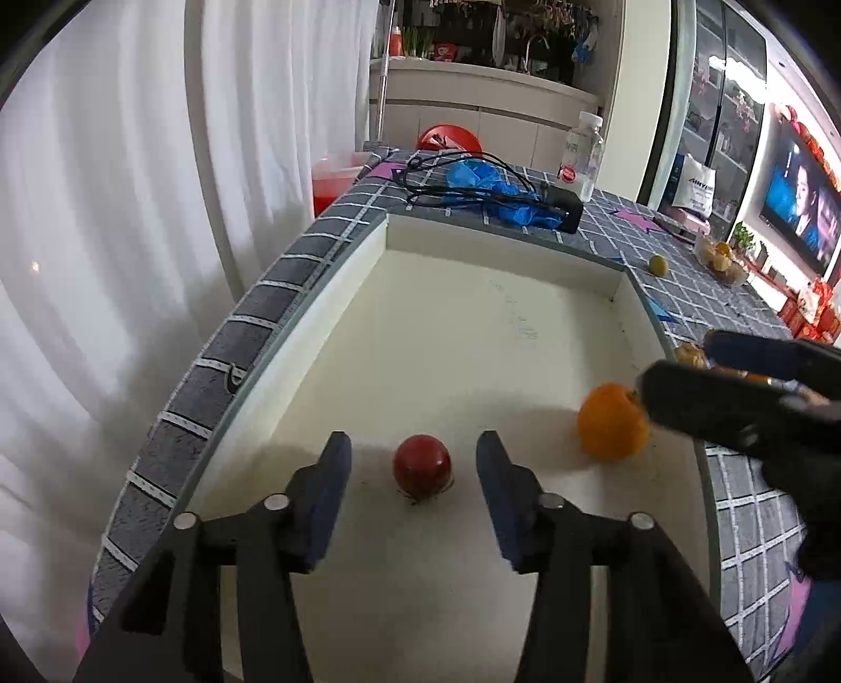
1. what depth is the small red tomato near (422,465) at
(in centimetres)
It's roughly 11 centimetres from the lens.
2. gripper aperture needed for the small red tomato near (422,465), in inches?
It measures about 1 inch.
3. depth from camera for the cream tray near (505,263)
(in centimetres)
The cream tray near (505,263) sits about 24 centimetres away.
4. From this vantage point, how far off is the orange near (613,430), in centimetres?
Close to 12 centimetres.
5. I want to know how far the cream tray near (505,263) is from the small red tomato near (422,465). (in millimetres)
187 millimetres
